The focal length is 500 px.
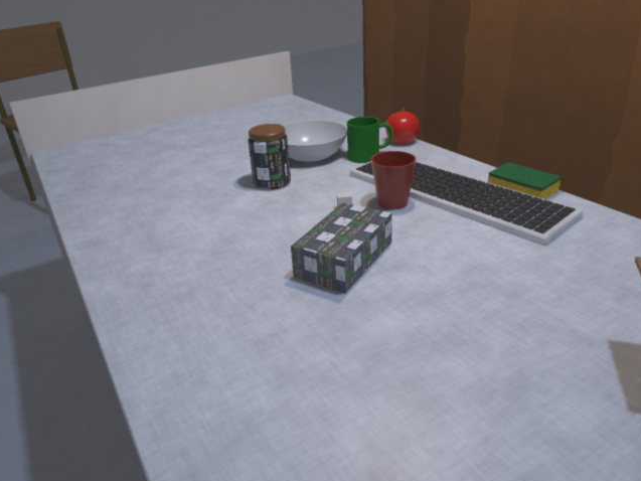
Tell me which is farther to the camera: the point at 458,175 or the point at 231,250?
the point at 458,175

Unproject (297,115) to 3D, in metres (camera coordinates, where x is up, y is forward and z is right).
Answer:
(0.385, 1.531, -0.071)

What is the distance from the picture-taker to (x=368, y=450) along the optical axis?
20.48 inches

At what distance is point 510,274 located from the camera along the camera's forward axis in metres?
0.767

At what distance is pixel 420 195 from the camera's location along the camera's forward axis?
38.68 inches

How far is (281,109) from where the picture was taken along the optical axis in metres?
1.599

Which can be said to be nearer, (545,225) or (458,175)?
(545,225)

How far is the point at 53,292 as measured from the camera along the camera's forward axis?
187.3 cm

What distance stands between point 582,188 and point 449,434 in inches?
40.18

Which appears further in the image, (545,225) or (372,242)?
(545,225)

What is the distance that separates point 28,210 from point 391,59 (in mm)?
1962

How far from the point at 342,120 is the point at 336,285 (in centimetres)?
82.8

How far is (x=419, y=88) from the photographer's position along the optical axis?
1.701 m

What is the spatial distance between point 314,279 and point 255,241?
0.570 ft

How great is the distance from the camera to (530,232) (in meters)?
0.840

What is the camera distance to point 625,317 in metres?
0.675

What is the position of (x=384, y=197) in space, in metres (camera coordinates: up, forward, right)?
(0.081, 0.951, 0.120)
